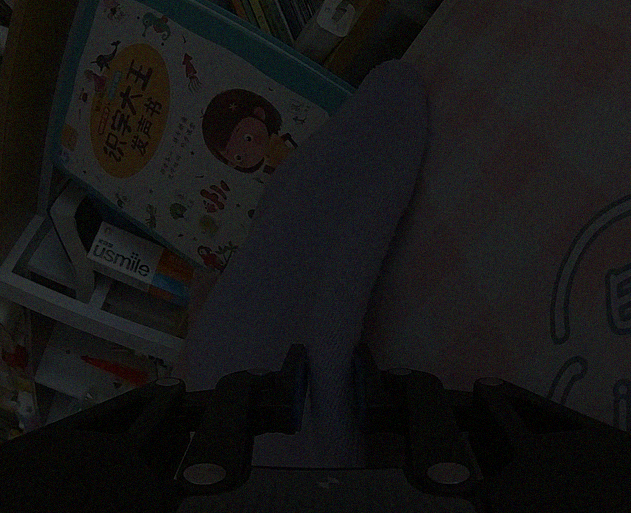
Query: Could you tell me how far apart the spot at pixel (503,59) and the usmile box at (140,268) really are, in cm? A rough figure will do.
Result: Looks like 45 cm.
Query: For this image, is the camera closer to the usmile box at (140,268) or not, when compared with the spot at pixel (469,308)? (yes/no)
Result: no
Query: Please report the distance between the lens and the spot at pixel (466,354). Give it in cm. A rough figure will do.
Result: 13 cm, roughly.
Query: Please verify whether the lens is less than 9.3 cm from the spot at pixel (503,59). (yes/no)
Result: no
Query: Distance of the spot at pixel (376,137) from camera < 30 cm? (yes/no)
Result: yes
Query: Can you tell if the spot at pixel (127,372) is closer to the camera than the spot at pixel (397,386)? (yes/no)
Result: no
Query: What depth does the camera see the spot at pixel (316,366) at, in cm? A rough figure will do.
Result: It's 12 cm away.
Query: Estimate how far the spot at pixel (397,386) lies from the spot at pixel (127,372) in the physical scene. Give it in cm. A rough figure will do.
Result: Around 66 cm, point to point.
